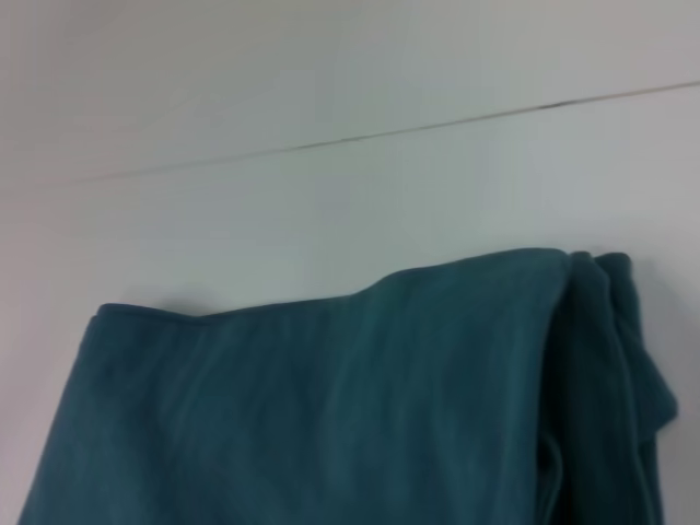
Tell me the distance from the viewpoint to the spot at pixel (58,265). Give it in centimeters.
42 centimeters
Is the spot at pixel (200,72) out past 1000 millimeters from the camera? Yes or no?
No
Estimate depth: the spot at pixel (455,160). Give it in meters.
0.32 meters
